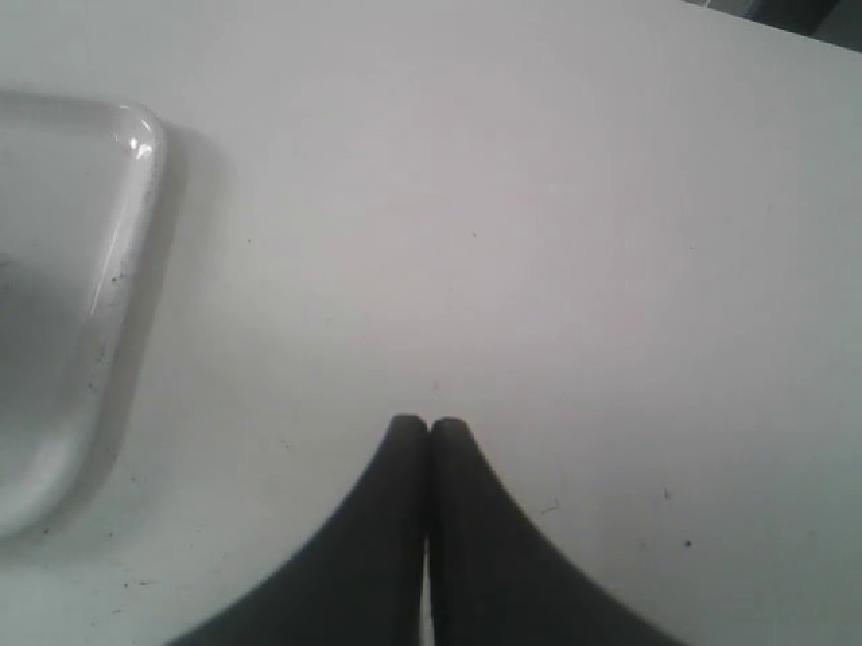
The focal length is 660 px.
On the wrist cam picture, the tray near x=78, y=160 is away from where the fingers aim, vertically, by 1 in up.
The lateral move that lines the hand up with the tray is 6 in left.
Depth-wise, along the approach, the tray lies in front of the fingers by 8 in.
